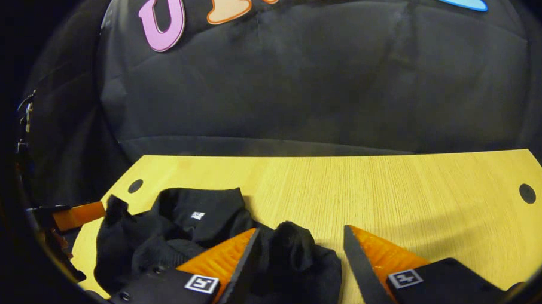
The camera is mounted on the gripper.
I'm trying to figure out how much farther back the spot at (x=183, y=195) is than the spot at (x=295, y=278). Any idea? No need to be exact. 14 centimetres
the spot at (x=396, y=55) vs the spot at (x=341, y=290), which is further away The spot at (x=396, y=55)
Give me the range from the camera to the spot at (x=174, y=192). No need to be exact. 29 centimetres
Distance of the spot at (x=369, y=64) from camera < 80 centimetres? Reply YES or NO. YES
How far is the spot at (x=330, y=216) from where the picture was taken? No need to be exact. 21 centimetres
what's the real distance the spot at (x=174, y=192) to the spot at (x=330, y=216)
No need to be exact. 24 centimetres
